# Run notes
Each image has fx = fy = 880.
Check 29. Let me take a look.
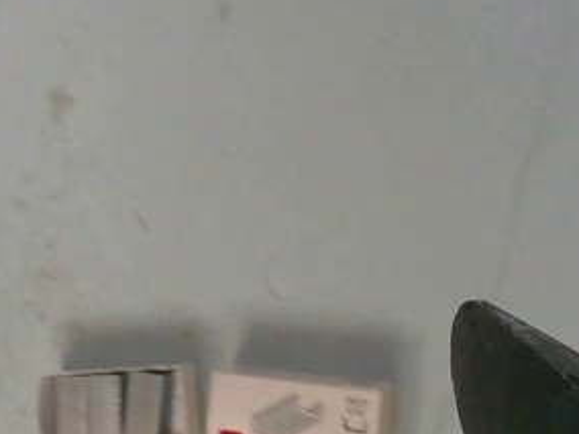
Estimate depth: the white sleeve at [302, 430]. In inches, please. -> Roughly 10.5 inches.
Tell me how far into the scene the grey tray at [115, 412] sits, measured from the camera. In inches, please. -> Roughly 11.5 inches.
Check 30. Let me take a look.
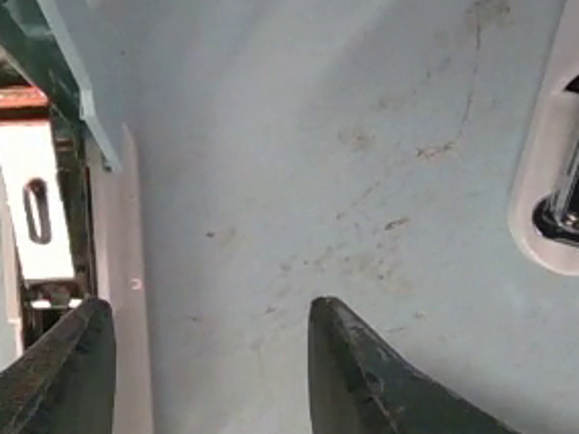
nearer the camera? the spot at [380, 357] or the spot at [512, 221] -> The spot at [380, 357].
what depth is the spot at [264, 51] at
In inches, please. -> Roughly 7.8 inches.
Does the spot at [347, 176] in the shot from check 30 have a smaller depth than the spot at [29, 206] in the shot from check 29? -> Yes.
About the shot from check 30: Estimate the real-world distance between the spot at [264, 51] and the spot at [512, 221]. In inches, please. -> Roughly 2.7 inches.
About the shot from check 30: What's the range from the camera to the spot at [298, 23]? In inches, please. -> Roughly 7.8 inches.
